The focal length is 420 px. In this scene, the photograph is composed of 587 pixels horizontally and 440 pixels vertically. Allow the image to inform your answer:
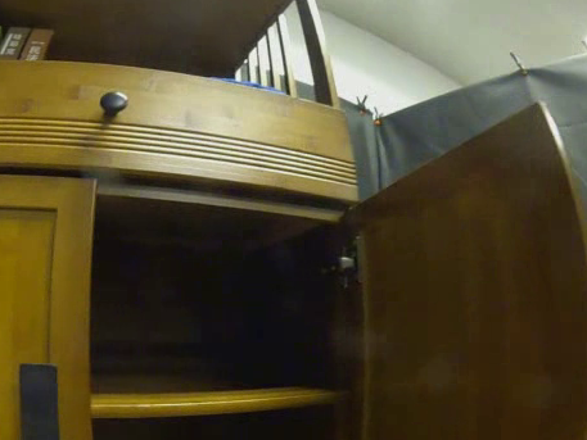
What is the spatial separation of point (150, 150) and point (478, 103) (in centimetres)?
119.7

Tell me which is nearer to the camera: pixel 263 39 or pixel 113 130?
pixel 113 130

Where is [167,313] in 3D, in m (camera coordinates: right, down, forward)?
(-0.218, 0.183, 0.673)

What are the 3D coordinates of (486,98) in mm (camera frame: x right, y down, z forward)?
(642, -479, 1209)

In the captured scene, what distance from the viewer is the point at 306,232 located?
0.54 m

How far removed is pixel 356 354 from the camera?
0.41m

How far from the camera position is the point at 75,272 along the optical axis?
30.6 centimetres

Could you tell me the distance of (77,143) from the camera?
344 mm

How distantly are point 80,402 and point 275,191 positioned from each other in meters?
0.30

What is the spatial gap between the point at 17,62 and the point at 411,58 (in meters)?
2.77

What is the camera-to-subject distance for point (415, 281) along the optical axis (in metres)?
0.38

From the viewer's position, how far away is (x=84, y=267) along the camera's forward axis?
12.28 inches

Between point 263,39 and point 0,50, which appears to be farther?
point 263,39

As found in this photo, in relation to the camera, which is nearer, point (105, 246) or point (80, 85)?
point (80, 85)

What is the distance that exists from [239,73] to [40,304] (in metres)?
0.86

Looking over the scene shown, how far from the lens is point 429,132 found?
4.467ft

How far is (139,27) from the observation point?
0.76m
